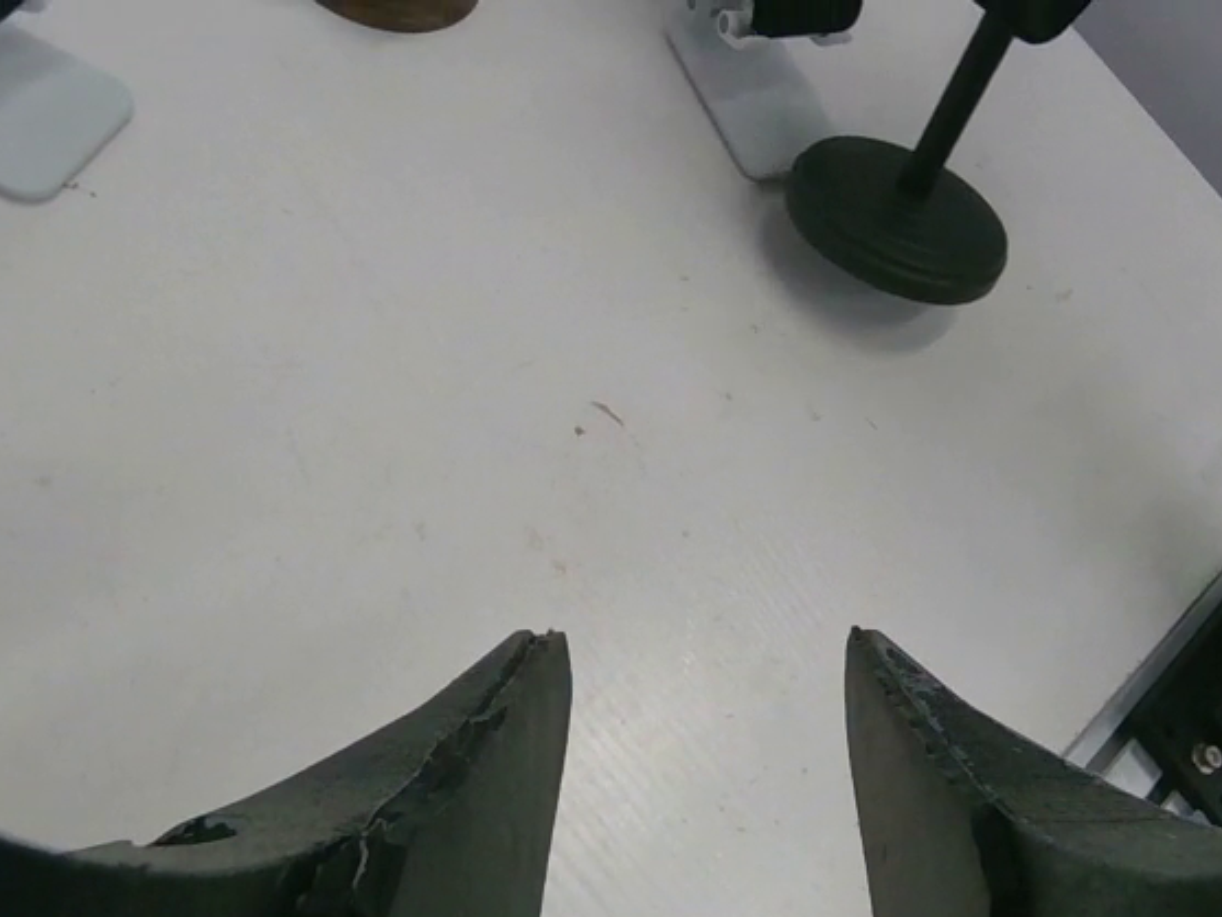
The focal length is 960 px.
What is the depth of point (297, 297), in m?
0.365
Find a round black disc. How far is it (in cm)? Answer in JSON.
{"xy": [918, 246], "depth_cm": 43.8}
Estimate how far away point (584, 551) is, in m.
0.368
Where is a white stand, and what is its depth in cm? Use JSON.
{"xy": [757, 93], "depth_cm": 49.5}
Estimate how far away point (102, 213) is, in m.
0.350
